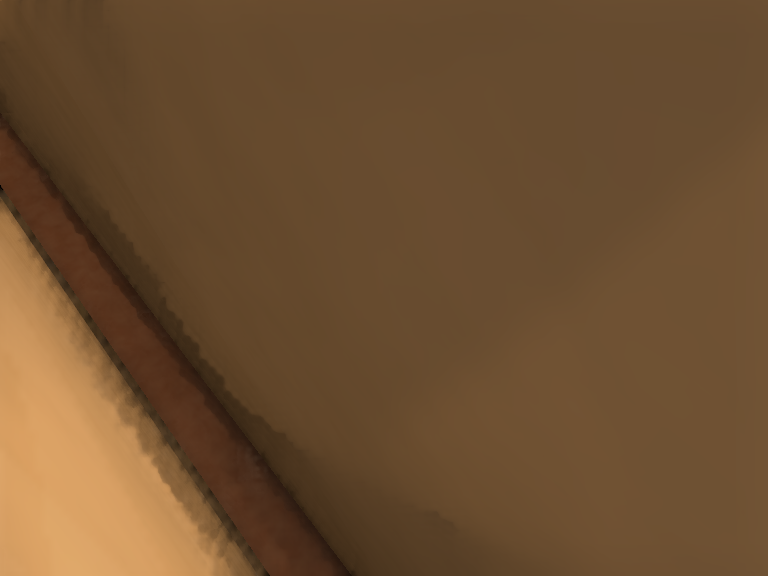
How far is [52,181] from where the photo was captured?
205.5cm

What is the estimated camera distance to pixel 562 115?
16.5 centimetres

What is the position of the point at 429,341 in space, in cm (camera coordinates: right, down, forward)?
(2.0, 2.3, 31.8)

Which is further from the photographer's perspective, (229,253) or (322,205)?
(229,253)

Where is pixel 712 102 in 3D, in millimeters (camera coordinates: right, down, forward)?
(59, -33, 131)

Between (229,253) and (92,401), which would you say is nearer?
(92,401)

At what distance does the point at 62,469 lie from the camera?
22.2cm

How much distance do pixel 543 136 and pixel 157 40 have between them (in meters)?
0.291

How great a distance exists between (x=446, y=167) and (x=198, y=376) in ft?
4.974

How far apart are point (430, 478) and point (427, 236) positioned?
0.240 m

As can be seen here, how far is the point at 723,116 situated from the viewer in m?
0.130

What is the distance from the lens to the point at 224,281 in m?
0.663

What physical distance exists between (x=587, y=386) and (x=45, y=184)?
2112mm

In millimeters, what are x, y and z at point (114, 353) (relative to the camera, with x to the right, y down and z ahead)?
(-684, 166, 1847)

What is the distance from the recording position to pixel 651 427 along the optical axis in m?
0.210

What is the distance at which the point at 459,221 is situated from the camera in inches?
9.19

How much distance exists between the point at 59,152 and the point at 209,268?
2.591ft

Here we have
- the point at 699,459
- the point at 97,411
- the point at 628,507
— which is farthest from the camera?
the point at 97,411

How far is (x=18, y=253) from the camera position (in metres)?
0.886

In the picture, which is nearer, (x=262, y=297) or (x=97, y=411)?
(x=97, y=411)

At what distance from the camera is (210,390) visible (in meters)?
1.629

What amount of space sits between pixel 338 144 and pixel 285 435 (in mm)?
735

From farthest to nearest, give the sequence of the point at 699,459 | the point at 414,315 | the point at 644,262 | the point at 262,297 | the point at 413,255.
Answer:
the point at 262,297 → the point at 414,315 → the point at 413,255 → the point at 699,459 → the point at 644,262
